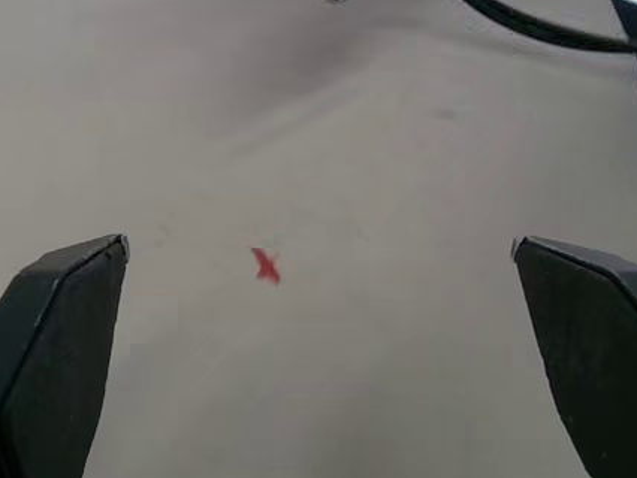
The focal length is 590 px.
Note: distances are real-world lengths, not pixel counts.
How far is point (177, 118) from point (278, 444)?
136 millimetres

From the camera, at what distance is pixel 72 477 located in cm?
7.4

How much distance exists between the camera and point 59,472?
6.9cm

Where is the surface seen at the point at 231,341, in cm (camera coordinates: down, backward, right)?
(2.8, -16.1, -2.4)

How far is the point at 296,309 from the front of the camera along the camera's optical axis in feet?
0.574

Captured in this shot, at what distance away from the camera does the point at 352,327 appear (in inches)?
6.84

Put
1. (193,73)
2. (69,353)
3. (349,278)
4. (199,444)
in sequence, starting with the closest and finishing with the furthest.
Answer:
(69,353) < (199,444) < (349,278) < (193,73)

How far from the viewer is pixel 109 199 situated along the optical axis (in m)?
0.189

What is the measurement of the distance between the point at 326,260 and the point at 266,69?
0.109 meters

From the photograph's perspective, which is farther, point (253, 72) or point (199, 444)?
point (253, 72)

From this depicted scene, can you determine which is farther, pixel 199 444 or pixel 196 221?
pixel 196 221

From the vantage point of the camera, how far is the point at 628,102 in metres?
0.300

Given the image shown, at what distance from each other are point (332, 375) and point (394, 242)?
0.198 feet

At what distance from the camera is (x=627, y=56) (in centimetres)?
33.0

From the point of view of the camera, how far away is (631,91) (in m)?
0.307

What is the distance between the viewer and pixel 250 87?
0.248 metres

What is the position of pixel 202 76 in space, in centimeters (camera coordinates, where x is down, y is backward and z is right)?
(-6.9, -24.6, -4.9)

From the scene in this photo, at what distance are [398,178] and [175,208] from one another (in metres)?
0.086

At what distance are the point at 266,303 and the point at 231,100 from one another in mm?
102

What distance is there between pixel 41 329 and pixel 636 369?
0.234ft

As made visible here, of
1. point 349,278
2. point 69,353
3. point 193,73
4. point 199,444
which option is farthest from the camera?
point 193,73

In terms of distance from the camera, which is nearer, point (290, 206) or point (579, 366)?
point (579, 366)

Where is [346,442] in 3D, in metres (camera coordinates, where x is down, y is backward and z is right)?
(0.048, -0.141, 0.006)
